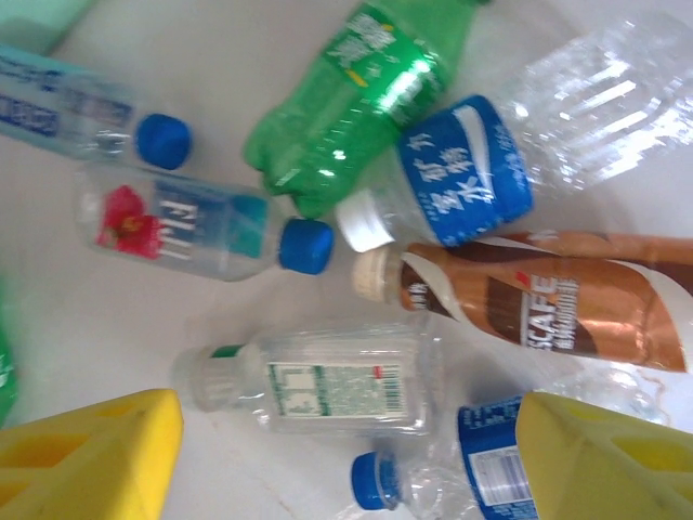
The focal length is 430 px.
1. Regardless of apparent size in the photo, which is smaller, the blue-capped bottle located at (193, 226) or the green-and-white label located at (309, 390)?
green-and-white label
2. The blue-capped bottle located at (193, 226) stays put; if you carried the green-and-white label there, would you move it right or left across the image?
left
3. If the robot picked up the large green bottle located at (376, 78), which horizontal direction would it need to carry it to reach the blue-capped bottle located at (193, 226)?
left
4. For the green-and-white label to reach the blue-capped bottle located at (193, 226), which vertical direction in the image does it need to move?
up
